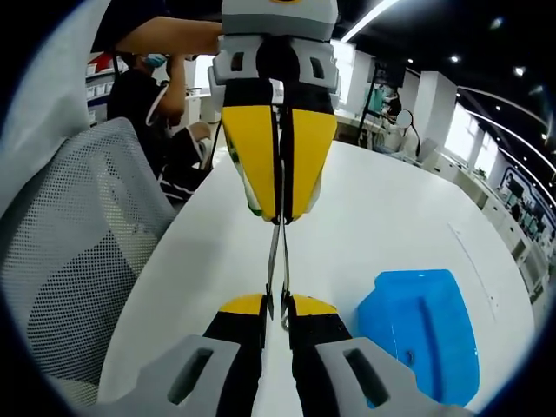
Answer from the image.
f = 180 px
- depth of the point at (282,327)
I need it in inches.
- I'd say 5.4 in.
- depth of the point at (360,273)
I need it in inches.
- I'd say 7.7 in.
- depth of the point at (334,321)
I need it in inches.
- I'd say 2.8 in.
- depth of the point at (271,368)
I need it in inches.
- I'd say 4.2 in.
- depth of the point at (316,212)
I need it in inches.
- I'd say 10.9 in.
